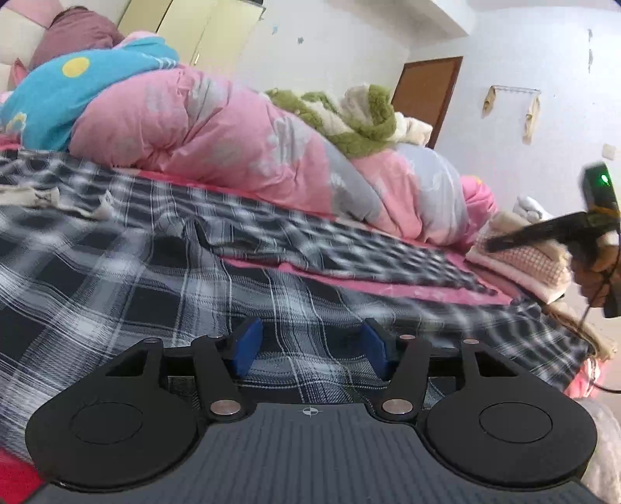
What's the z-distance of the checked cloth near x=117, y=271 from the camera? about 15.2 centimetres
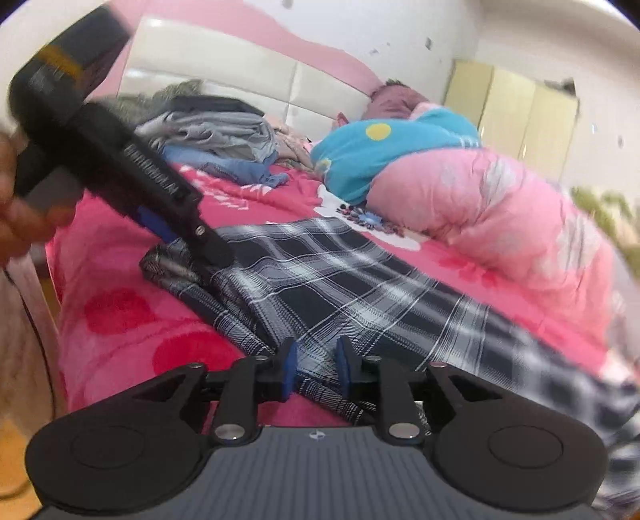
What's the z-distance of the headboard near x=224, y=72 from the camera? about 79.6 centimetres
